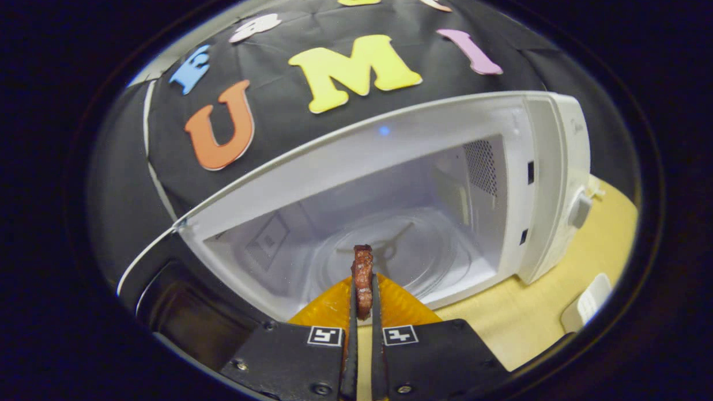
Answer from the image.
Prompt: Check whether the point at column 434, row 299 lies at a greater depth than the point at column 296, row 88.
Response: No

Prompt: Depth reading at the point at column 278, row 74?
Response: 40.9 centimetres

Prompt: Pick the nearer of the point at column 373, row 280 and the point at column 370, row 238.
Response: The point at column 373, row 280

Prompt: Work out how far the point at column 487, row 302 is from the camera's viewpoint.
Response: 15.5 centimetres

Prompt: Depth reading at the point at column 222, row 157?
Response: 48.7 centimetres

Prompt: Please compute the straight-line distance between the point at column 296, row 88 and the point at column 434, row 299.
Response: 63.8 centimetres

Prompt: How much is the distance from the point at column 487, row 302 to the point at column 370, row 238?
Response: 22.9 centimetres

